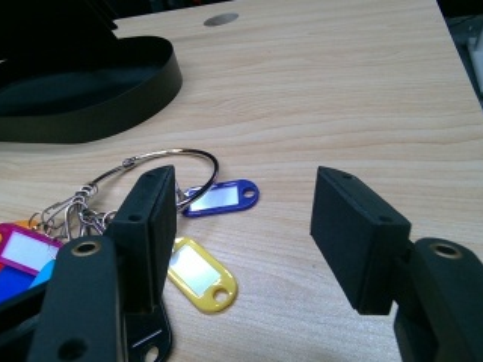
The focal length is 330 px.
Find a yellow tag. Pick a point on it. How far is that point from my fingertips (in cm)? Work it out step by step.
Where the fingertips would meet: at (244, 206), depth ≈ 11.2 cm
Yellow tag: at (201, 275), depth ≈ 15.3 cm
Ahead = object depth - fingertip depth = 15.3 - 11.2 = 4.1 cm
Right of the fingertips ≈ -1.7 cm
Down from the fingertips ≈ 3.5 cm
Distance = √(ahead² + right² + down²) = √(4.1² + (-1.7)² + 3.5²) = 5.7 cm
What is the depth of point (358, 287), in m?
0.079
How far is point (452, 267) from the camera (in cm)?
6.4
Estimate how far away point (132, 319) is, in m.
0.143
